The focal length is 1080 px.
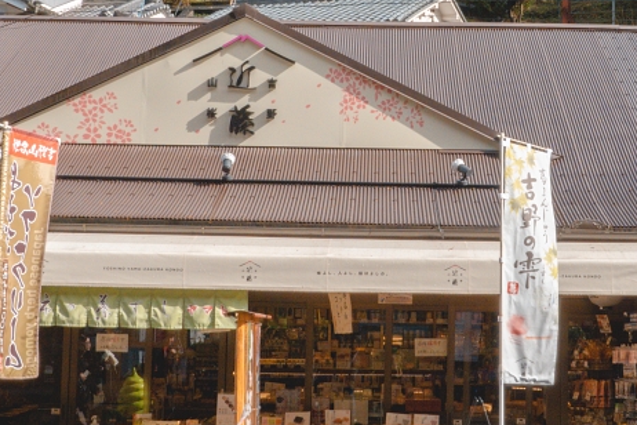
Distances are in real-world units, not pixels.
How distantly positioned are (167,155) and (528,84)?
4.09 m

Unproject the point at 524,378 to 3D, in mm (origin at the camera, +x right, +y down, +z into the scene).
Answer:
(1277, 1027, 6672)

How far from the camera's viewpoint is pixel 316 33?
12746 millimetres

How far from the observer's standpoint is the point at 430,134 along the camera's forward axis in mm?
10124

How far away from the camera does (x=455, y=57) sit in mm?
12378

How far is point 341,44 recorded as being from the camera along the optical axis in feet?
41.6

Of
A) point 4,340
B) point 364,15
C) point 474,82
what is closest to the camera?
point 4,340

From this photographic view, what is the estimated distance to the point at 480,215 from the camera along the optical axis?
9.06 meters

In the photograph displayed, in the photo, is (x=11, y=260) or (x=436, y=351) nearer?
(x=11, y=260)

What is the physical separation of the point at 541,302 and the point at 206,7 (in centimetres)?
2831

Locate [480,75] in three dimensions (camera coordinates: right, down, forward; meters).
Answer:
(1.83, -1.54, 11.98)

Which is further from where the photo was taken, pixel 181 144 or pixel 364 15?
pixel 364 15

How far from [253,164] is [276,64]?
1.00 m

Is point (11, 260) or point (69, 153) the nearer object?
point (11, 260)

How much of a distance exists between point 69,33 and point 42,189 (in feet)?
21.1

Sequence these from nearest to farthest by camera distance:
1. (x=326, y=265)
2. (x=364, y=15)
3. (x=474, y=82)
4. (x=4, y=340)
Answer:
(x=4, y=340), (x=326, y=265), (x=474, y=82), (x=364, y=15)

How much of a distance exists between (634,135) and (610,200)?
1.62 m

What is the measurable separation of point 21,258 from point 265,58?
13.3 feet

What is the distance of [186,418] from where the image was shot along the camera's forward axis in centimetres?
1027

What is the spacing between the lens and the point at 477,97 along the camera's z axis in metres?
11.5

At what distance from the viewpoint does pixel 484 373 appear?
1005 cm

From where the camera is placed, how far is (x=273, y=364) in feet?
33.9

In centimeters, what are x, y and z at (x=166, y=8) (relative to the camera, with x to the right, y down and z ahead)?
(-391, -524, 2783)
